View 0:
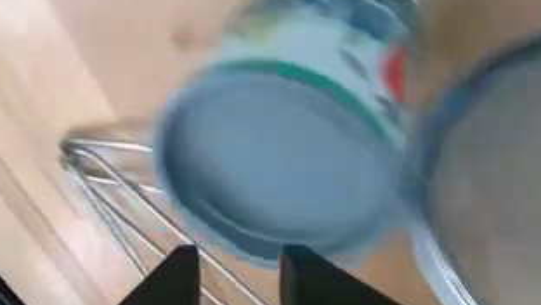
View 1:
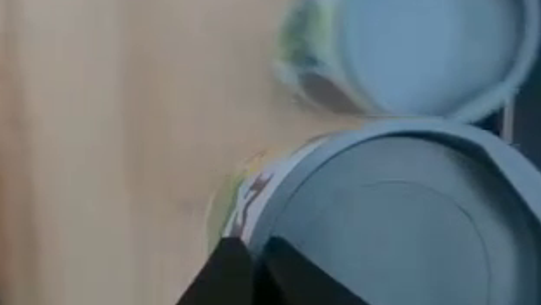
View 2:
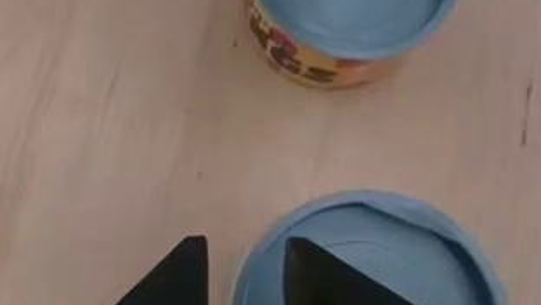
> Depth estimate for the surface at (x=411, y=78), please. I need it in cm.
The camera is 20.4cm from the surface at (x=411, y=78).
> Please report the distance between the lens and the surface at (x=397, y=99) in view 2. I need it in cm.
The surface at (x=397, y=99) in view 2 sits about 20.2cm away.
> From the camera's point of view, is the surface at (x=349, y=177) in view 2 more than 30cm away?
nope
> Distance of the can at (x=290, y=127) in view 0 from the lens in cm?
I'd say 12.6cm.
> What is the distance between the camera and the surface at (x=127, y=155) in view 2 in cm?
Maybe 18.6cm.
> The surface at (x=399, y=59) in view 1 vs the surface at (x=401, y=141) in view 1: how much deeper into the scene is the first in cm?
The surface at (x=399, y=59) in view 1 sits 7.0cm further back.
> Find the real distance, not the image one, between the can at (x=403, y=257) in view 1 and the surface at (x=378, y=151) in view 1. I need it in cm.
That's roughly 2.1cm.
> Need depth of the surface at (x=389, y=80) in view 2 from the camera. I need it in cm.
About 20.3cm from the camera.
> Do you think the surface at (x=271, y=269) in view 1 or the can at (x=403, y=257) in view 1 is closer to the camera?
The surface at (x=271, y=269) in view 1.
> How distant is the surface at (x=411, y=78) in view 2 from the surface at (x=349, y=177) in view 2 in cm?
The distance is about 4.2cm.
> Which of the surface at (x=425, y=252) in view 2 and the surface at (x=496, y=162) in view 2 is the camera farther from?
That would be the surface at (x=496, y=162) in view 2.
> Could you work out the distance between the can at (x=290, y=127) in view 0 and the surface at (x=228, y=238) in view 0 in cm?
3.9cm or so.
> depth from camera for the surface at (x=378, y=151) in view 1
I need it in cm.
I'd estimate 11.5cm.
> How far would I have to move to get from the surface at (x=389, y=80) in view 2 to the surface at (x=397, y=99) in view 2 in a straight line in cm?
Around 0.7cm.
